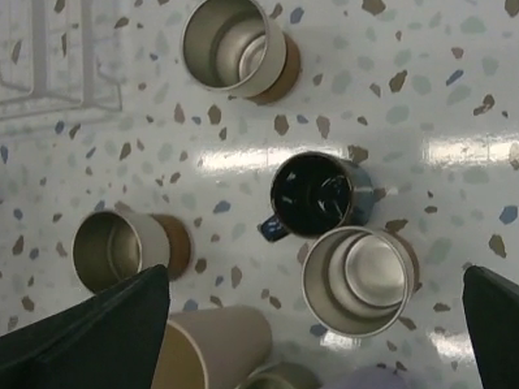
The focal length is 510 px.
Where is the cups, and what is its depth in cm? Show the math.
Position in the image: (312, 193)
Endpoints: (315, 151), (319, 234)
Size in pixels = √((319 - 315)² + (234 - 151)²) = 83 px
Physical size ≈ 6.2 cm
Distance from the camera = focal length × physical size / size in pixels = 510 × 6.2 / 83 = 38.1 cm
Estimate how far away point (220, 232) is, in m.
0.488
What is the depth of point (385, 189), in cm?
43.2
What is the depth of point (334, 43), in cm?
44.8
